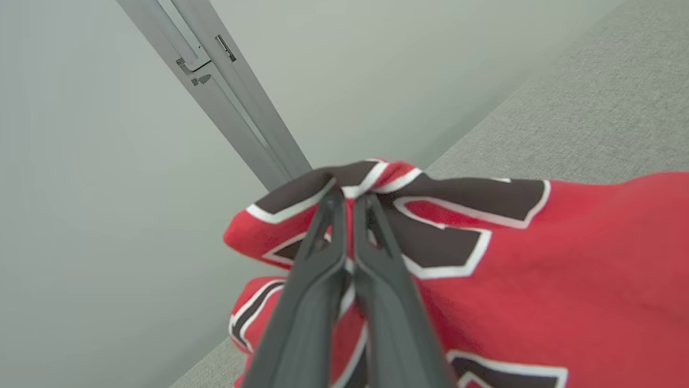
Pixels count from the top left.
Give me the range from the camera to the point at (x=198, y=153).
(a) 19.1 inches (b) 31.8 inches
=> a
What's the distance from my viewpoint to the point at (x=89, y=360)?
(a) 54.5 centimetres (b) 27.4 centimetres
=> a
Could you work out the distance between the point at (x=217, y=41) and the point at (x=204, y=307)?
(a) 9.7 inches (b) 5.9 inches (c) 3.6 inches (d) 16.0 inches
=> d
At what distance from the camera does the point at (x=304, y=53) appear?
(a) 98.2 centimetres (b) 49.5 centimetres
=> b
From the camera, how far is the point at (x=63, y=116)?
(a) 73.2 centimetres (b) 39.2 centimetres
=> b
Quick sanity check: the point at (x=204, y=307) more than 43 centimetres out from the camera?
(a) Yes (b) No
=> a
